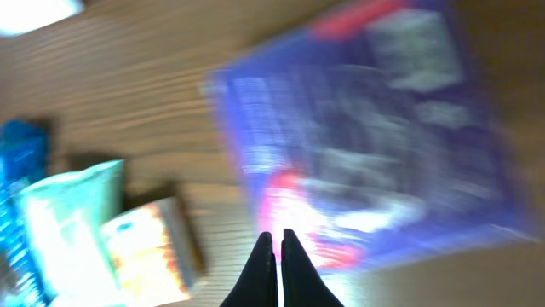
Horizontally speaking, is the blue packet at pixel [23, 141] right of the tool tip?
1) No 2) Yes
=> 1
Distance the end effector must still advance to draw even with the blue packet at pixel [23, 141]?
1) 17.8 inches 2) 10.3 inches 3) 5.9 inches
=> 3
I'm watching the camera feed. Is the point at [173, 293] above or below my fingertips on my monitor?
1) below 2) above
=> 1
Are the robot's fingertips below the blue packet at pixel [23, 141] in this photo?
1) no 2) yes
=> 2
